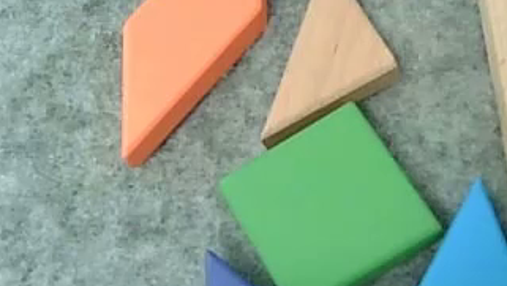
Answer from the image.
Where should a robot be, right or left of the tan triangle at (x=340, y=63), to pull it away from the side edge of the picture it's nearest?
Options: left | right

left

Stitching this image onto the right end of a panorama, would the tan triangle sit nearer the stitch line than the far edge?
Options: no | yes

no

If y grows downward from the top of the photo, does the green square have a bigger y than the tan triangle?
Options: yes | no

yes

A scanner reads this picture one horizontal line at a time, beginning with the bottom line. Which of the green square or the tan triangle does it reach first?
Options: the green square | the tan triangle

the green square

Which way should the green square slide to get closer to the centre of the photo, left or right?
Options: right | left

left

